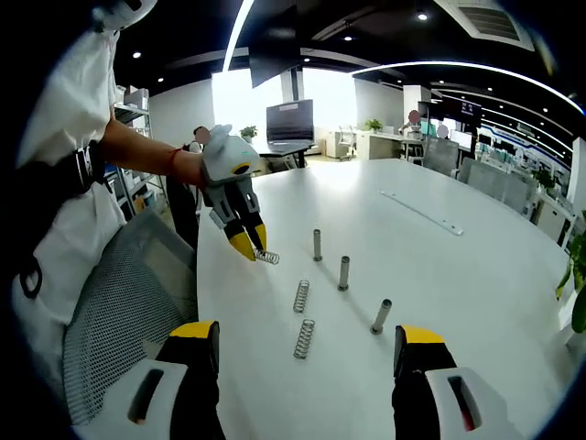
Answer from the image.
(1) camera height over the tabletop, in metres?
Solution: 0.232
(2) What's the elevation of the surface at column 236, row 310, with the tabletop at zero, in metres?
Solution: 0.000
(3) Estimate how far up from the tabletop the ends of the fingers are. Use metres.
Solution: 0.111
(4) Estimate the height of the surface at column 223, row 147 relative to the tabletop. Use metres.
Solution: 0.211
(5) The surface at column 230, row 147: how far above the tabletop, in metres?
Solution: 0.209
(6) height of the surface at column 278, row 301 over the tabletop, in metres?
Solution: 0.000
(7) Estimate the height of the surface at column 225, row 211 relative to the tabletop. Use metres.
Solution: 0.119
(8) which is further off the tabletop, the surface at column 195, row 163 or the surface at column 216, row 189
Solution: surface at column 195, row 163
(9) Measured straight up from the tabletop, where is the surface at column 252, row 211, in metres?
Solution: 0.102
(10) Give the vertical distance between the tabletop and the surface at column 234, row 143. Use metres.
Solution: 0.213
